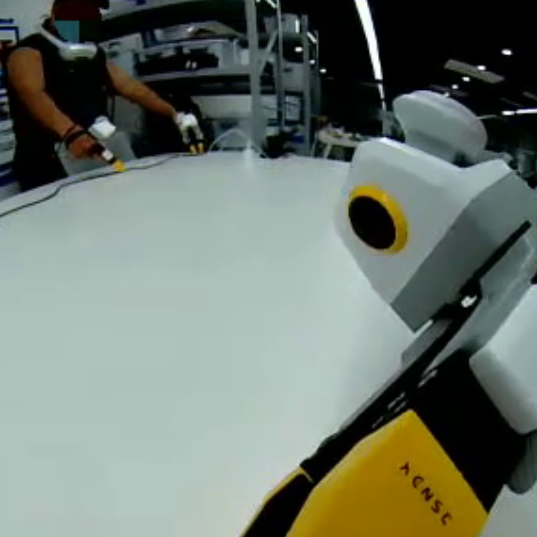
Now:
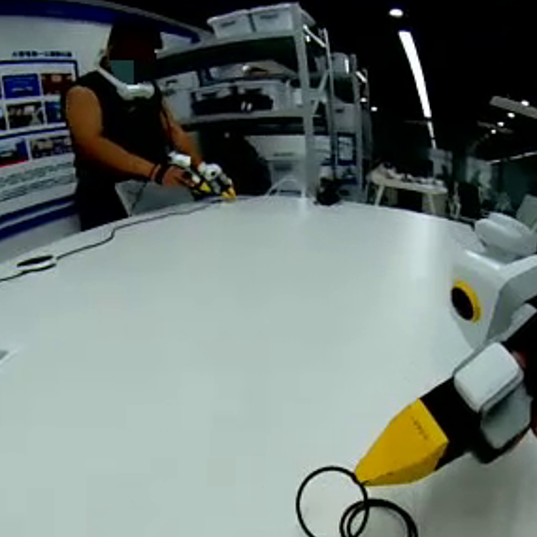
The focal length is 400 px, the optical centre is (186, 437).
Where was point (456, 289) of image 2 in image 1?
moved
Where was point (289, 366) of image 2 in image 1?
[239, 302]
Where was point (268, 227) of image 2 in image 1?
[212, 178]
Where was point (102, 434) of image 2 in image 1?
[36, 383]
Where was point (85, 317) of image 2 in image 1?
[20, 270]
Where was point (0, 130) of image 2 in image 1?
out of view
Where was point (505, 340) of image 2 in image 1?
moved
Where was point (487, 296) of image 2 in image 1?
moved
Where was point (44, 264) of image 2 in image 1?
out of view
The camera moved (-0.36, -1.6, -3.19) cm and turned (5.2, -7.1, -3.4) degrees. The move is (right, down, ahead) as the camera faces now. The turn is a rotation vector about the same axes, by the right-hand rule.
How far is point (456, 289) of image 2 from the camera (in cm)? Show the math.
In image 1: it moved, so can't triangulate
Depth by eye ≈ 19.5 cm
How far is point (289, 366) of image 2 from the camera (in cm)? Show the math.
In image 1: (239, 302)
Lens distortion: too large to triangulate
Depth by eye ≈ 35.3 cm
